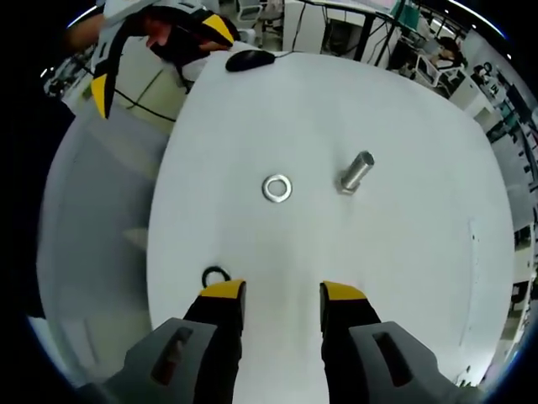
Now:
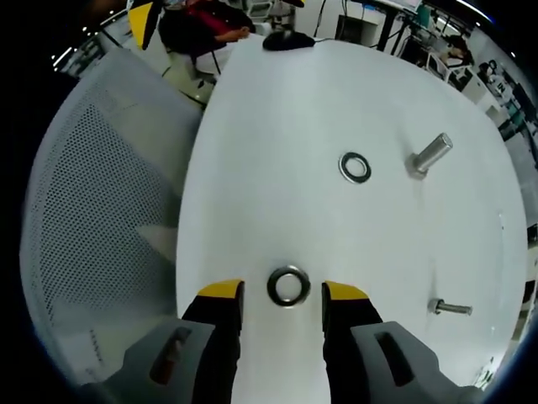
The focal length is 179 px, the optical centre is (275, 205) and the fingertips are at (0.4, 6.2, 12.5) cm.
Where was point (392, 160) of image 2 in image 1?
[318, 178]
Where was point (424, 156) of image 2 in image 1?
[348, 176]
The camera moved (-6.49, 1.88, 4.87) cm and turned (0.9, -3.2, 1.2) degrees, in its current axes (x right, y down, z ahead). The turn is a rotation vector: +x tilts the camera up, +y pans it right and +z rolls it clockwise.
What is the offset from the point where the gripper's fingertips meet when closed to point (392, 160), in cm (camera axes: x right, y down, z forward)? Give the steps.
Match in image 1: (318, 178)
Lens distortion: too large to triangulate
Depth: about 16.5 cm
Right of the camera: about 13.1 cm
Down from the camera: about -5.1 cm
Offset = (right, down, depth) - fingertips = (13.1, -5.1, 16.5) - (0.4, 6.2, 12.5) = (12.7, -11.3, 4.0) cm
Between the fingers? no
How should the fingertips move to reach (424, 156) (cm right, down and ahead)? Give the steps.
Match in image 1: (348, 176)
Lens distortion: too large to triangulate
Depth: about 13.3 cm
Right of the camera: about 15.7 cm
Down from the camera: about -5.1 cm
Offset = (right, down, depth) - fingertips = (15.7, -5.1, 13.3) - (0.4, 6.2, 12.5) = (15.3, -11.3, 0.8) cm
Between the fingers? no
